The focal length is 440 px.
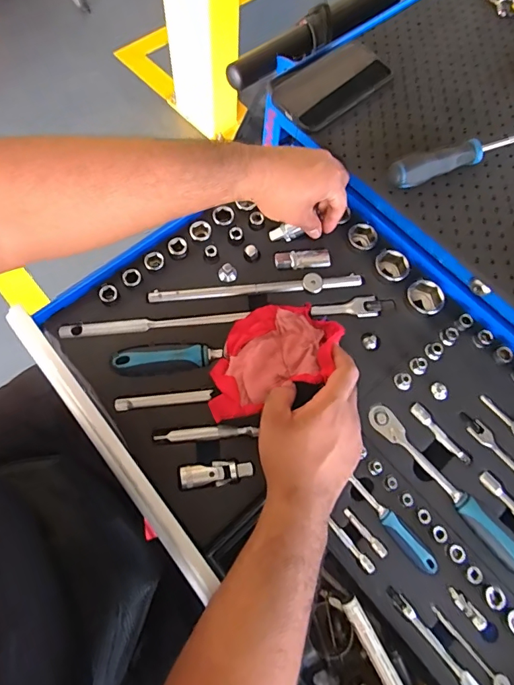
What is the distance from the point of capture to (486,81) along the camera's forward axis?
0.545m

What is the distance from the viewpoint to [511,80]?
550mm

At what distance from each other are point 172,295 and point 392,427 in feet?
0.902

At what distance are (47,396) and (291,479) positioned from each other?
11.88 inches

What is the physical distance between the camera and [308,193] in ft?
1.425

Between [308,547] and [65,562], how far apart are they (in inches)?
7.74

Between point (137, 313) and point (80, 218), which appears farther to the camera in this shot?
point (137, 313)

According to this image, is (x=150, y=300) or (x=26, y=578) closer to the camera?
(x=26, y=578)

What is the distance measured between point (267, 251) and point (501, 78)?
1.261 feet

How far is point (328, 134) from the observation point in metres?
0.494

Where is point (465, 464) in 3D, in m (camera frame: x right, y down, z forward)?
(0.207, 0.118, 0.465)

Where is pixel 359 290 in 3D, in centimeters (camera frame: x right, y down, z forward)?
(11.9, -6.4, 52.1)

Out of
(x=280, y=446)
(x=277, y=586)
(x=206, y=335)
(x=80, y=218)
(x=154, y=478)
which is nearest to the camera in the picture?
(x=80, y=218)

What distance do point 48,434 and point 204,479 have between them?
0.192 metres

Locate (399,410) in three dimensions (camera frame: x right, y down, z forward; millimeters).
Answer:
(148, 68, 479)

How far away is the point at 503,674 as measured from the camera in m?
0.410

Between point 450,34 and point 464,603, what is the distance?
26.31 inches

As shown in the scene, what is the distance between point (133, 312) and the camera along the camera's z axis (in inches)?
19.50

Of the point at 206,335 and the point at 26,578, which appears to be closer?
the point at 26,578

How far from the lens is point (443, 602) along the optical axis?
1.403 ft

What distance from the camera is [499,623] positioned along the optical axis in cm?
42.0

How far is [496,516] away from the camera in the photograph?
0.450 m

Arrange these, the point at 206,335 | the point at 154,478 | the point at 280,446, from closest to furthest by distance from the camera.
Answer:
the point at 280,446 → the point at 154,478 → the point at 206,335
